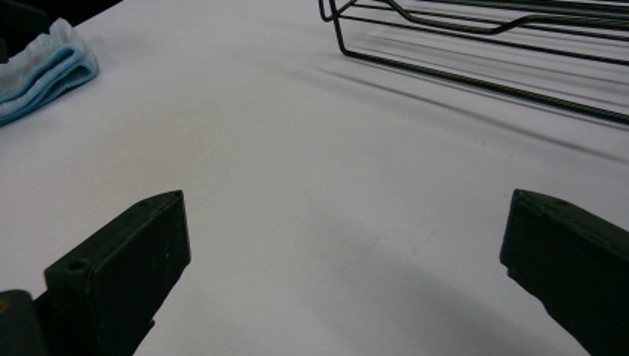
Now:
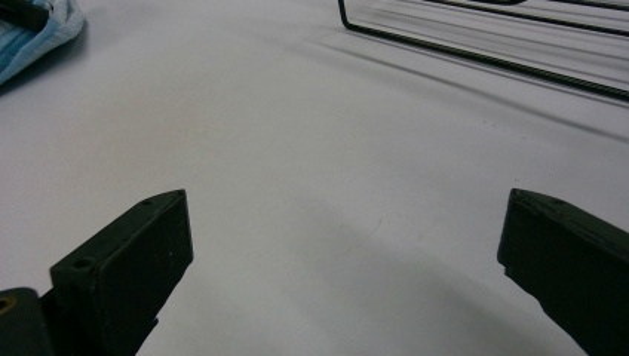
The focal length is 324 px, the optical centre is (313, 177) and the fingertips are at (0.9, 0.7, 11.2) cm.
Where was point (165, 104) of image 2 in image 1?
[173, 128]
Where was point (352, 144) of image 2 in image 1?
[351, 164]
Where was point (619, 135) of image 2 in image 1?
[600, 152]
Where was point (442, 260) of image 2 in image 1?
[438, 273]
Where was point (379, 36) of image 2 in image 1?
[374, 61]
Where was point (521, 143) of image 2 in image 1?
[509, 160]
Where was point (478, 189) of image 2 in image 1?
[470, 204]
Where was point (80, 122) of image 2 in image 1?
[92, 146]
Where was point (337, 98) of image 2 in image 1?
[336, 121]
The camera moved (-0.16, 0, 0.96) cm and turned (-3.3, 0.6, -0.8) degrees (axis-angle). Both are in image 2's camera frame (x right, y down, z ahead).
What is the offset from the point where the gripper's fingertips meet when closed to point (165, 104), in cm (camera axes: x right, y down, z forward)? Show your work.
Match in image 1: (173, 128)
Lens distortion: small
Without the rotation = (173, 128) rotated by (3.3, -0.6, 0.8) degrees = (168, 106)
Shift in x = 168 - 165 = 3 px, too small to triangulate
Depth by eye: about 24.4 cm
Right of the camera: about -11.3 cm
Down from the camera: about -5.5 cm
From the fingertips = (right, down, depth) - fingertips = (-11.3, -5.5, 24.4) - (0.9, 0.7, 11.2) = (-12.2, -6.2, 13.2) cm
Is that point where the fingertips would close? no
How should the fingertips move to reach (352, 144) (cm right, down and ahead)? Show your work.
Match in image 1: (351, 164)
Lens distortion: small
Without the rotation = (351, 164) rotated by (3.3, -0.6, 0.8) degrees = (348, 146)
Shift in x = 348 - 352 = -4 px, too small to triangulate
Depth by eye: about 18.0 cm
Right of the camera = (x - centre x) * depth / focal length = (352 - 313) * 18.0 / 324 = 2.2 cm
Down from the camera = (y - centre y) * depth / focal length = (144 - 177) * 18.0 / 324 = -1.8 cm
From the fingertips = (right, down, depth) - fingertips = (2.2, -1.8, 18.0) - (0.9, 0.7, 11.2) = (1.3, -2.5, 6.8) cm
Is that point where the fingertips would close? no
